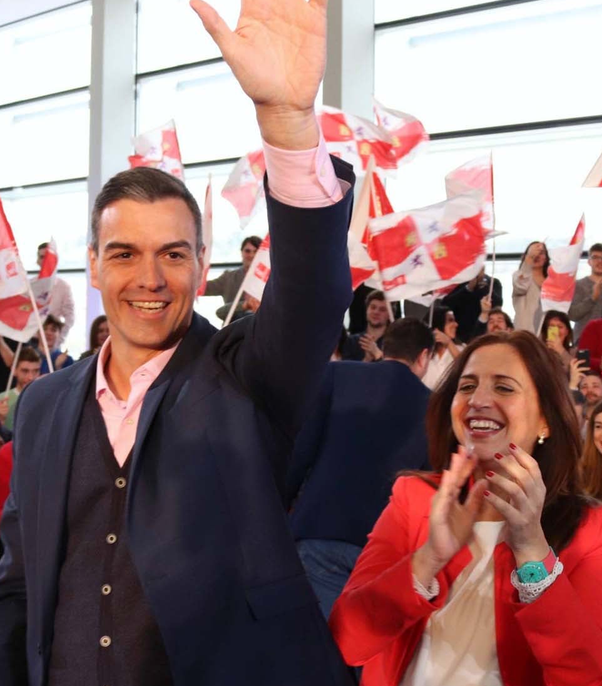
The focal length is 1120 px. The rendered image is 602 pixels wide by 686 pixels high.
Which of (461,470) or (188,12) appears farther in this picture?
(188,12)

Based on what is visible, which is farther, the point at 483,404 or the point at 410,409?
the point at 410,409

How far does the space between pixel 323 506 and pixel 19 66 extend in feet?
41.6

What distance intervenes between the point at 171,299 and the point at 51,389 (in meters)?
0.28

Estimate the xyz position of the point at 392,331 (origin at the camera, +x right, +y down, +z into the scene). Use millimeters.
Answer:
(313, -39, 3817)

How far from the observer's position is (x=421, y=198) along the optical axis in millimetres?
10692

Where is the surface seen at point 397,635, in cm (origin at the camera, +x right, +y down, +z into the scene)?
(17, 50, 193)

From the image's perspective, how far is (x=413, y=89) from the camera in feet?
35.3

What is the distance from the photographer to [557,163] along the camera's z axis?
987 centimetres

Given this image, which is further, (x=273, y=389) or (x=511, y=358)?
(x=511, y=358)

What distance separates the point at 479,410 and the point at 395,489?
0.23 m

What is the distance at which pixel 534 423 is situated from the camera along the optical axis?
221cm

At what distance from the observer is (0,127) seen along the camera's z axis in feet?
49.3

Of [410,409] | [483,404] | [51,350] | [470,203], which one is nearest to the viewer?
[483,404]

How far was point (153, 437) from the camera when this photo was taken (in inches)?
61.2

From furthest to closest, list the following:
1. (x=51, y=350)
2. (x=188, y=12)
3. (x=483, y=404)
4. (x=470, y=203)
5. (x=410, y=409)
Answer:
(x=188, y=12), (x=51, y=350), (x=470, y=203), (x=410, y=409), (x=483, y=404)

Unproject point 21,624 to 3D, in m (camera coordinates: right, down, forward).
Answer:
(-0.44, 0.44, 1.75)

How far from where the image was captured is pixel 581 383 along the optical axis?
6390 mm

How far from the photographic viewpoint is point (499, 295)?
854cm

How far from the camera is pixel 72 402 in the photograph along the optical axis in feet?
5.51

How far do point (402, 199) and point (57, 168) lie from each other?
5.29 m

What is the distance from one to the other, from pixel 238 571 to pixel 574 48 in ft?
29.9

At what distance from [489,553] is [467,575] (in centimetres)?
6
